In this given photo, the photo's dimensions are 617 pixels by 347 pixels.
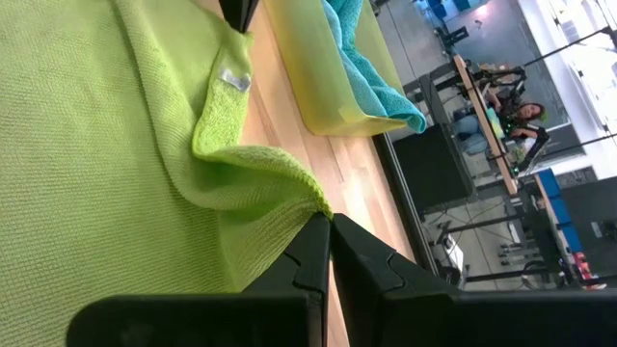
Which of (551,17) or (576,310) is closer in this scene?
(576,310)

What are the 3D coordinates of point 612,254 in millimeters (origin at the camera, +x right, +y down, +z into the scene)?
(2236, 612, 2271)

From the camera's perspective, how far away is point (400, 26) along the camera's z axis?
4111mm

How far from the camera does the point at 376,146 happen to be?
486 mm

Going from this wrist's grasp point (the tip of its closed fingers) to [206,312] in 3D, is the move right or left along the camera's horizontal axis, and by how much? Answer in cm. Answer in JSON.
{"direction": "left", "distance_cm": 2.2}

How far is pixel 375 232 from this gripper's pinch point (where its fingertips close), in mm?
292

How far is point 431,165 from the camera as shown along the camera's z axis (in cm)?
240.9

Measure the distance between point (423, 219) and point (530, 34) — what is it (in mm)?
2889

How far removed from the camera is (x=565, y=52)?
9.887ft

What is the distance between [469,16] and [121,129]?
16.842 feet

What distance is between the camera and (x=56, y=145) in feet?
0.51

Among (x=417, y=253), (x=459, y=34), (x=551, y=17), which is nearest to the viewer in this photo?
(x=417, y=253)

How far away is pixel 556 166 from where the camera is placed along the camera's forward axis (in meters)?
3.00

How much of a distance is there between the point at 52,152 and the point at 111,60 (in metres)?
0.07

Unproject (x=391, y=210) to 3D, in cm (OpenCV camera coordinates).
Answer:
(12.2, 5.6, 44.9)

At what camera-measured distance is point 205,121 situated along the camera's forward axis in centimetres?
21.8

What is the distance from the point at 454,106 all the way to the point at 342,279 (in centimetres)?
343.9

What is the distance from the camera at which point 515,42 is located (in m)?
3.92

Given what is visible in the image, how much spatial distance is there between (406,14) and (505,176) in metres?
2.87

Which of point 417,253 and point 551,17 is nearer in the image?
point 417,253

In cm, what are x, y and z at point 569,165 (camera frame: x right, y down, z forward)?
(249.0, -5.5, 293.9)

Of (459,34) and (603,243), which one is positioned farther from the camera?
(459,34)

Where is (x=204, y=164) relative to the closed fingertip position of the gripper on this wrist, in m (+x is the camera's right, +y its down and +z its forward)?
(-0.075, -0.023, 0.090)

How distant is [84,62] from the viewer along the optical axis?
0.589 feet

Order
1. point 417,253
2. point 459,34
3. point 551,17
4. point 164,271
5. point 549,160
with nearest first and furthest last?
point 164,271
point 417,253
point 549,160
point 551,17
point 459,34

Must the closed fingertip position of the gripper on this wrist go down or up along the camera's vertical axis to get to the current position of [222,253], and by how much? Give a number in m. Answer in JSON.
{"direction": "down", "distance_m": 0.036}

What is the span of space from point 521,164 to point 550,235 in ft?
2.12
